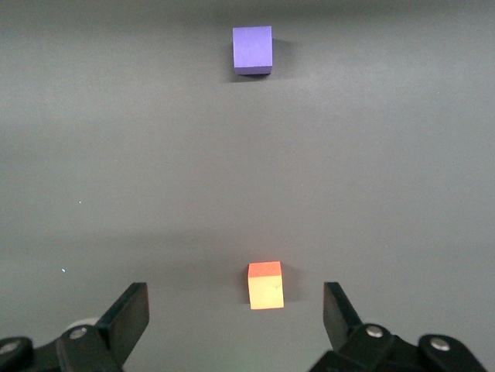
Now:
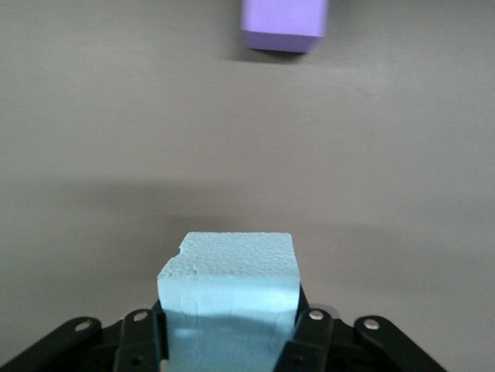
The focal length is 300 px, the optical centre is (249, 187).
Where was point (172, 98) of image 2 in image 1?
[198, 106]
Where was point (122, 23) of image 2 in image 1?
[167, 69]
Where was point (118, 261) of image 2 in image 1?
[173, 208]
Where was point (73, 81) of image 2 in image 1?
[141, 104]
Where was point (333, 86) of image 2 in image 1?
[288, 90]
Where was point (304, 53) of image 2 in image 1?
[269, 73]
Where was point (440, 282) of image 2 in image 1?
[371, 201]
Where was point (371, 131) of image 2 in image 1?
[313, 112]
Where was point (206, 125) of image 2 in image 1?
[218, 120]
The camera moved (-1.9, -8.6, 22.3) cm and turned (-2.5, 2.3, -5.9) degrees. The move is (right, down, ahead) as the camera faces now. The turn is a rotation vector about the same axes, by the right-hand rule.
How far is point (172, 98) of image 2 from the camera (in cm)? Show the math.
In image 1: (198, 106)
Lens distortion: small
With the camera's turn undone = (198, 106) rotated by (2.5, -2.3, 5.9) degrees = (194, 86)
Shift in x = 194 − 172 = 22 px
Pixels from centre = 194 − 249 = -55 px
Depth = (focal length × move right − pixels from centre × move ahead) ÷ shift = (300 × (-1.9) − (-55) × 22.3) ÷ 22 = (-570 − (-1226.5)) ÷ 22 = 656.5 ÷ 22 = 29.8 cm
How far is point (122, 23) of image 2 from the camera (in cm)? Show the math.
In image 1: (167, 69)
Lens distortion: small
With the camera's turn undone = (167, 69) rotated by (2.5, -2.3, 5.9) degrees = (166, 43)
Shift in x = 166 − 122 = 44 px
Pixels from centre = 166 − 249 = -83 px
Depth = (focal length × move right − pixels from centre × move ahead) ÷ shift = (300 × (-1.9) − (-83) × 22.3) ÷ 44 = (-570 − (-1850.9)) ÷ 44 = 1280.9 ÷ 44 = 29.1 cm
